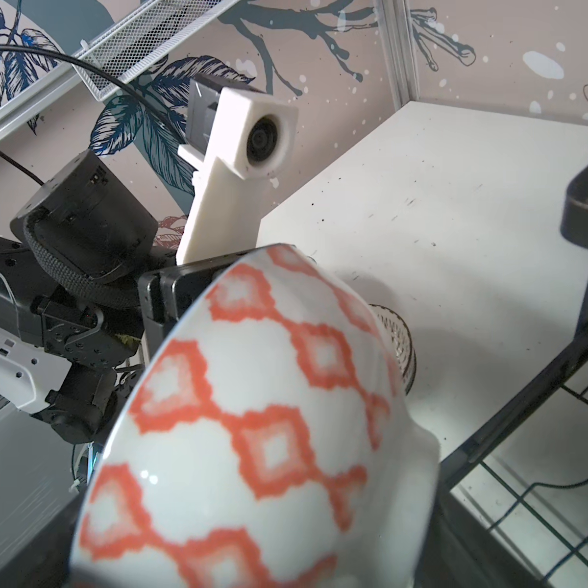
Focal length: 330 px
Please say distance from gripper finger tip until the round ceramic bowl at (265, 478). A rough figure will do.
4 cm.
